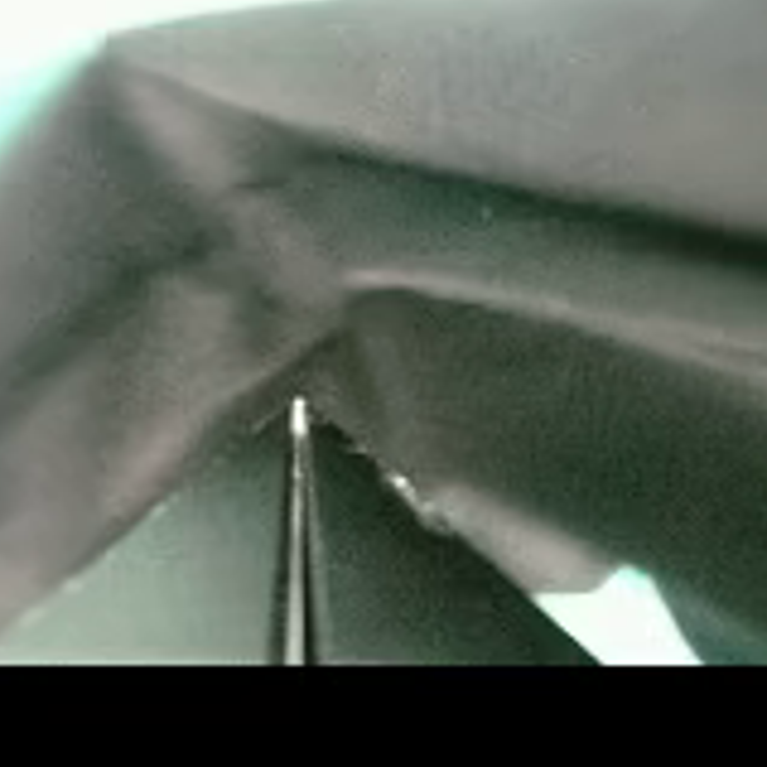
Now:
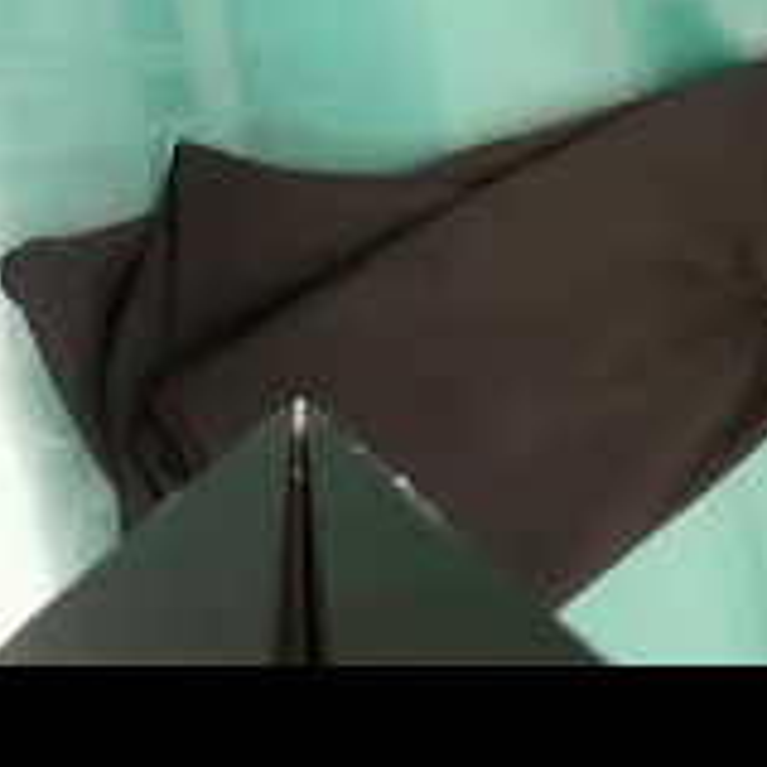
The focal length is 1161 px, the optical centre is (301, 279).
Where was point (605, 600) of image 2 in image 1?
out of view
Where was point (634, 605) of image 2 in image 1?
out of view
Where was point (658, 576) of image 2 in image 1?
out of view
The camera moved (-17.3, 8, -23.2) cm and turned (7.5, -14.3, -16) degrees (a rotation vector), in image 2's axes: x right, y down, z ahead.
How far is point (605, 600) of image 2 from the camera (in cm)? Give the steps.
Same point in image 1: out of view, so can't triangulate
Depth by eye ≈ 48.4 cm
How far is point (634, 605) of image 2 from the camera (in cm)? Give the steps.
Same point in image 1: out of view, so can't triangulate
Depth by eye ≈ 48.7 cm
